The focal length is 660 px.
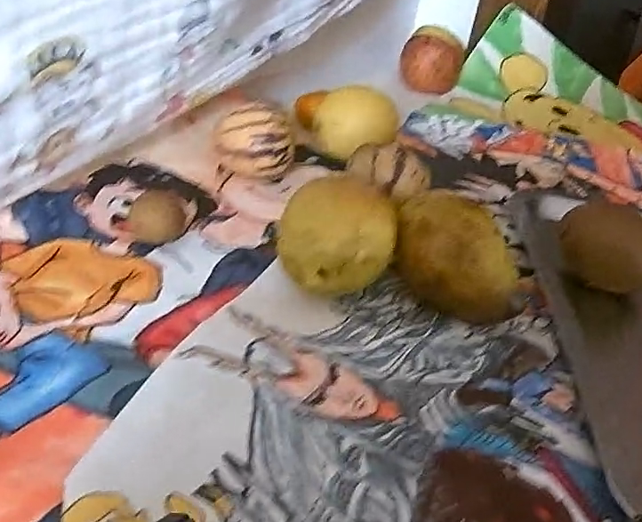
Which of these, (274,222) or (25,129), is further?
(274,222)

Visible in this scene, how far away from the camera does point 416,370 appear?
27.5cm

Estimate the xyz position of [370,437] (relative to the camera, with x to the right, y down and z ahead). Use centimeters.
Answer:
(1.7, 6.4, 23.4)

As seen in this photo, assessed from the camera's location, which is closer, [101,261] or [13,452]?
[13,452]

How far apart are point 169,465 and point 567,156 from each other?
431 millimetres

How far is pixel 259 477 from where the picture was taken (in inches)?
8.09

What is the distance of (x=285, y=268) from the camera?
0.293m

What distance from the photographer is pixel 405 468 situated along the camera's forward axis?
8.71 inches

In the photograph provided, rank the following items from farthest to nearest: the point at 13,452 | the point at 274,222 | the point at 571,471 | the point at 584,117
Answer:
1. the point at 584,117
2. the point at 274,222
3. the point at 571,471
4. the point at 13,452

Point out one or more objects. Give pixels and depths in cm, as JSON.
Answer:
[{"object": "kiwi", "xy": [613, 246], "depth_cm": 34.4}, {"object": "reddish apple", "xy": [429, 55], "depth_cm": 63.7}, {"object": "yellow fruit", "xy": [357, 116], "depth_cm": 43.8}]

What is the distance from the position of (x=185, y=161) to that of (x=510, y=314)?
0.225 metres

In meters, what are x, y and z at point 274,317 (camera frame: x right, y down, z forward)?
(-0.021, 0.025, 0.289)

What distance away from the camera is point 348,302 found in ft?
1.017

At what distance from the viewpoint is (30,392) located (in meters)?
0.228

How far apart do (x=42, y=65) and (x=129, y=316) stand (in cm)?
12.1

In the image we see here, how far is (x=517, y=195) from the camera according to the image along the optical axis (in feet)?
1.439

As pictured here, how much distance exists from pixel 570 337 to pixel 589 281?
73mm

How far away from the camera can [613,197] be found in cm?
48.5
